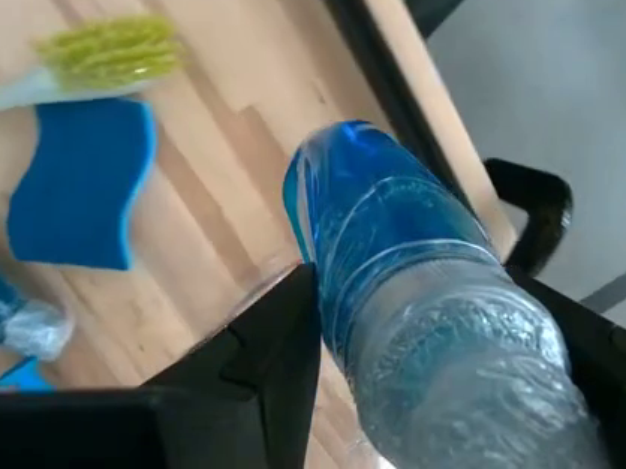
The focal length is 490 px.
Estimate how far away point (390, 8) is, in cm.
29.7
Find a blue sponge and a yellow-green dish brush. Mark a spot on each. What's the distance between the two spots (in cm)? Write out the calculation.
Blue sponge: at (72, 200), depth ≈ 28.6 cm
Yellow-green dish brush: at (105, 59), depth ≈ 27.5 cm
Gap in the image plane ≈ 8.4 cm
Depth gap = 28.6 - 27.5 = 1.1 cm
Straight-line distance = sqrt(gap in the image plane^2 + depth gap^2) = sqrt(8.4^2 + 1.1^2) = 8.5 cm
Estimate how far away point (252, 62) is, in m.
0.302
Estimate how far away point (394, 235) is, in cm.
9.1
